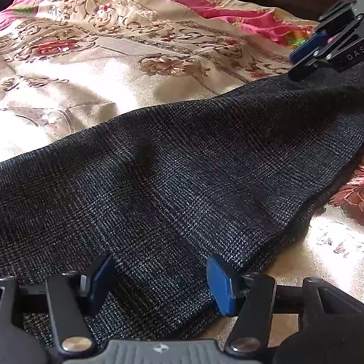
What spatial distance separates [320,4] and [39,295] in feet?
2.59

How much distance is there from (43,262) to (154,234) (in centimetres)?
6.9

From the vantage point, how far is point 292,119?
24.7 cm

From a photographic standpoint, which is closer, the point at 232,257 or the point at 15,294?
the point at 15,294

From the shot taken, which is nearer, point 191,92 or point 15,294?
point 15,294

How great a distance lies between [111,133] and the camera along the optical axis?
23.5 centimetres

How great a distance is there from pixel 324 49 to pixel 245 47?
7.20 inches

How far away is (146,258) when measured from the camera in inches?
6.06

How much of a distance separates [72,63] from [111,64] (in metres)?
0.09

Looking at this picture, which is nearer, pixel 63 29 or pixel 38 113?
pixel 38 113

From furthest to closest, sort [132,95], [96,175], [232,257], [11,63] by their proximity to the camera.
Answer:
1. [11,63]
2. [132,95]
3. [96,175]
4. [232,257]

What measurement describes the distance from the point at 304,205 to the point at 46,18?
720 mm

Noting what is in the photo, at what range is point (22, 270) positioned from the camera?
144mm

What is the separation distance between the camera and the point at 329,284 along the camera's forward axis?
89mm

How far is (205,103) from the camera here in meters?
0.25

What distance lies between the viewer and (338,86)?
288 millimetres

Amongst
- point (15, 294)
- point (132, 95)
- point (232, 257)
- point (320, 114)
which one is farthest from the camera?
point (132, 95)

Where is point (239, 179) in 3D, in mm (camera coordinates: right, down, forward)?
(42, -2, 207)

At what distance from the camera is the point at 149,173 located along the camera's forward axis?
0.20 metres

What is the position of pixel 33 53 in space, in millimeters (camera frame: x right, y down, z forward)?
(-284, -257, 467)

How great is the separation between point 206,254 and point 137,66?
0.28 m

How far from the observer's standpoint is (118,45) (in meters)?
0.43

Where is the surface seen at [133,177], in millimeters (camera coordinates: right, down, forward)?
(-34, -4, 200)
